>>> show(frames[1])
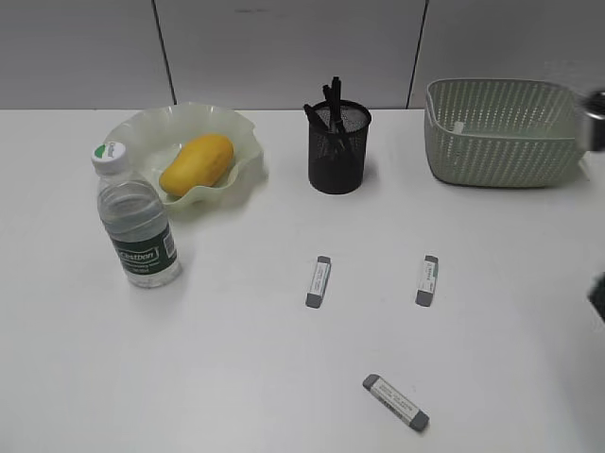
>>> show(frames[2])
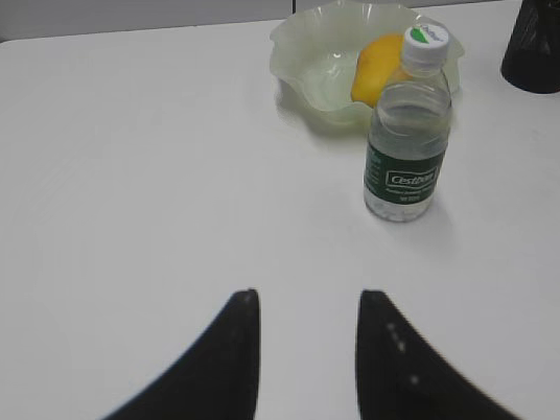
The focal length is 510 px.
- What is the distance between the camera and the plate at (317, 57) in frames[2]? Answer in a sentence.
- It's roughly 0.604 metres from the lens.
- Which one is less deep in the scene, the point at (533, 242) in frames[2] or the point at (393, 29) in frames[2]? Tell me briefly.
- Looks like the point at (533, 242) in frames[2].
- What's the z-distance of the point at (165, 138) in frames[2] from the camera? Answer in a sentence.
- The depth is 0.532 metres.
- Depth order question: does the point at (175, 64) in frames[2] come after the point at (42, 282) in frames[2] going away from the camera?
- Yes
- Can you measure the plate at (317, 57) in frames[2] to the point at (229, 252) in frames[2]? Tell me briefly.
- Somewhere around 0.289 metres.
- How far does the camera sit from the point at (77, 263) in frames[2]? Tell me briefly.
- Depth: 0.430 metres.
